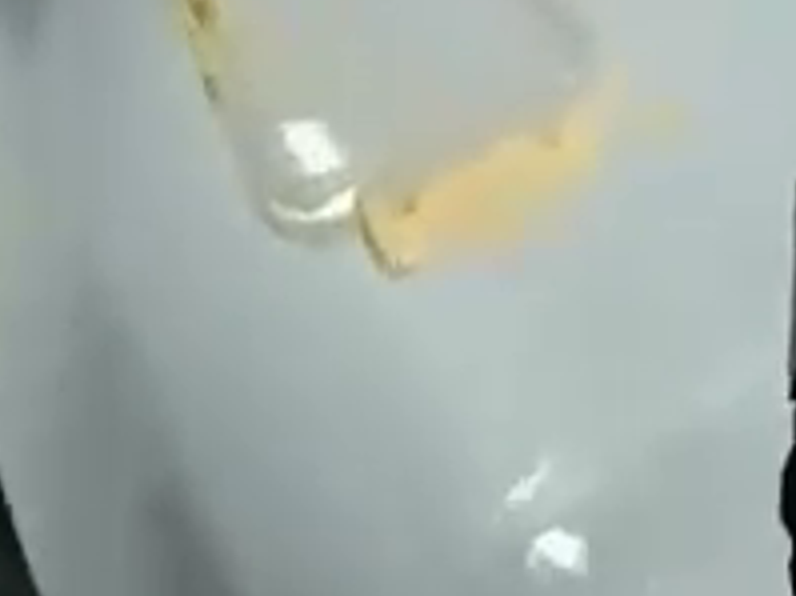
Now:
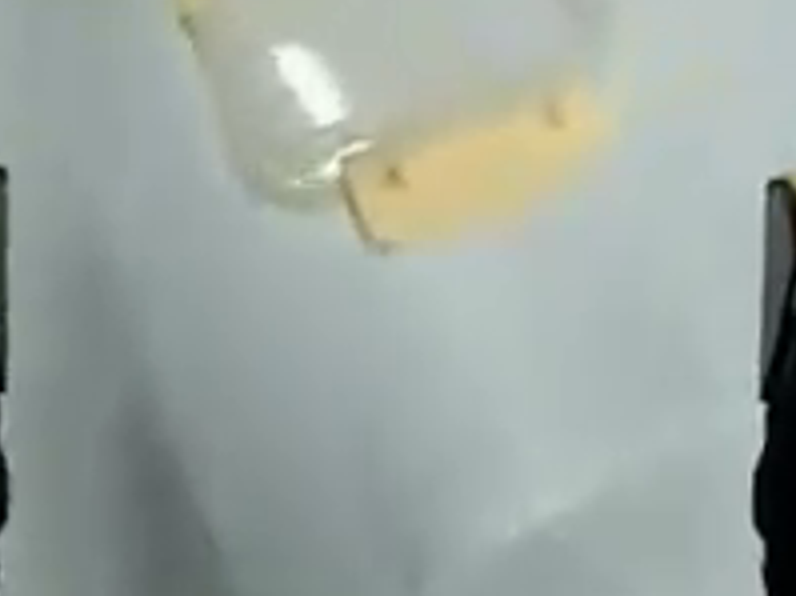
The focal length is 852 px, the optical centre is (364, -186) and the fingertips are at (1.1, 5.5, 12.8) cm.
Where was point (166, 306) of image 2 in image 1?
[200, 336]
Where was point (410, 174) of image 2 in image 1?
[421, 203]
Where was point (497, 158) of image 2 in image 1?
[500, 183]
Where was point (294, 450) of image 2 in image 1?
[326, 459]
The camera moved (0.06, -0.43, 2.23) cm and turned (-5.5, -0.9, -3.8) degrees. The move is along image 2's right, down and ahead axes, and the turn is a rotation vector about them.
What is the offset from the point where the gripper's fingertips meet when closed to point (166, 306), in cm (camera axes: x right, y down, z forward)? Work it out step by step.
Same point in image 1: (200, 336)
Lens distortion: too large to triangulate
Depth by eye ≈ 17.4 cm
Right of the camera ≈ -4.7 cm
Down from the camera ≈ 11.7 cm
From the fingertips = (right, down, depth) − fingertips = (-4.7, 11.7, 17.4) − (1.1, 5.5, 12.8) = (-5.8, 6.2, 4.6) cm
Between the fingers? no
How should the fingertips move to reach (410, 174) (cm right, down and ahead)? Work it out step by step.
Same point in image 1: (421, 203)
Lens distortion: too large to triangulate
Depth by eye ≈ 18.8 cm
Right of the camera ≈ 1.1 cm
Down from the camera ≈ 8.5 cm
From the fingertips = (right, down, depth) − fingertips = (1.1, 8.5, 18.8) − (1.1, 5.5, 12.8) = (0.0, 3.0, 6.0) cm
Between the fingers? no
